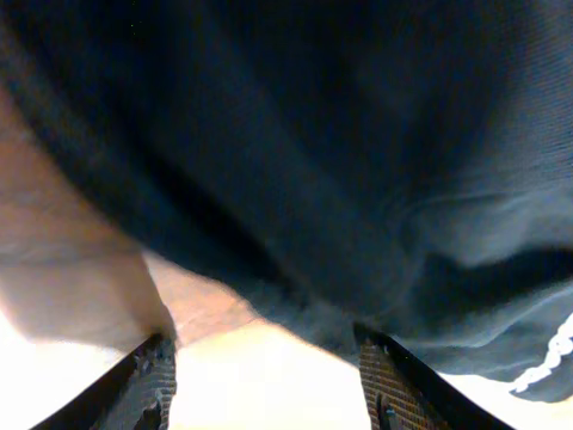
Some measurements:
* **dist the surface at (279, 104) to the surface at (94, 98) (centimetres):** 3.4
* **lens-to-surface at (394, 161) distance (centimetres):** 9.3
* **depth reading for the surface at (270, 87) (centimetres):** 7.4
